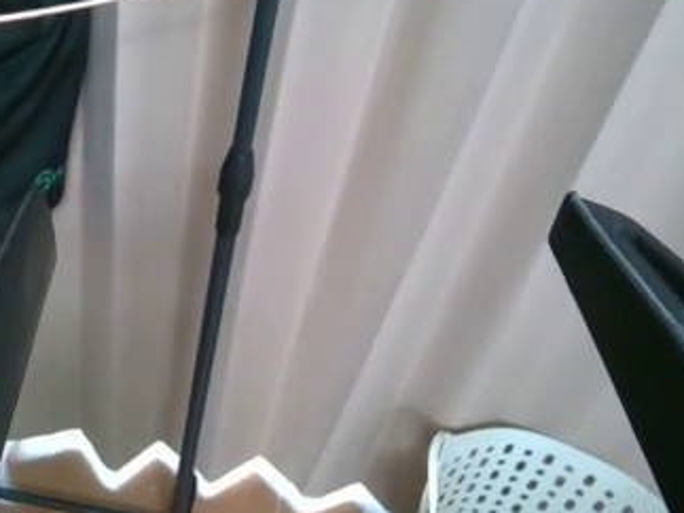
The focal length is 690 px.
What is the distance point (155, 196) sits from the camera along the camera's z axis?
3.089 feet

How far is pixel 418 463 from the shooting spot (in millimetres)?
1272

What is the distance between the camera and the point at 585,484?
4.058 ft

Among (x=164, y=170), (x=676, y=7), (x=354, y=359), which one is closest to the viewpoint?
(x=676, y=7)

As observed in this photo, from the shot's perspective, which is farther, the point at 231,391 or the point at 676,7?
the point at 231,391

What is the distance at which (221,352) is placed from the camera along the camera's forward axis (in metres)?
1.101

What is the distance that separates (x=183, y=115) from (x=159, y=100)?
4.5cm

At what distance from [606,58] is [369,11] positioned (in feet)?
0.887

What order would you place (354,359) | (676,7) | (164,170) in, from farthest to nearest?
(354,359), (164,170), (676,7)

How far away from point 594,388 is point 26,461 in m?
1.025

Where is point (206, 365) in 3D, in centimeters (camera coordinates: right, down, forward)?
(-16.4, 13.3, 82.6)

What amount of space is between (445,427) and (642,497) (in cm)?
32.7

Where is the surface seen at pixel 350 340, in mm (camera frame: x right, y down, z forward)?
(13, 133, 1107)

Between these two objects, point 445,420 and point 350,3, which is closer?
point 350,3

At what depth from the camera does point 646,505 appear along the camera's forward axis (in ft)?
3.858

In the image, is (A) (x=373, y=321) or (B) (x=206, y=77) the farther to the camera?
(A) (x=373, y=321)

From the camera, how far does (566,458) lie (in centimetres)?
123.2

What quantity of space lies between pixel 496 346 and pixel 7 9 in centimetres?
80.1

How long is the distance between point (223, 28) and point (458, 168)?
13.33 inches

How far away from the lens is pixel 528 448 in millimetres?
1236

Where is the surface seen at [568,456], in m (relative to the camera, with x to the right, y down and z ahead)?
(0.384, 0.342, 1.230)

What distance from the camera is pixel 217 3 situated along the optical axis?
801 millimetres

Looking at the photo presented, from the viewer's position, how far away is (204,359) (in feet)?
2.682
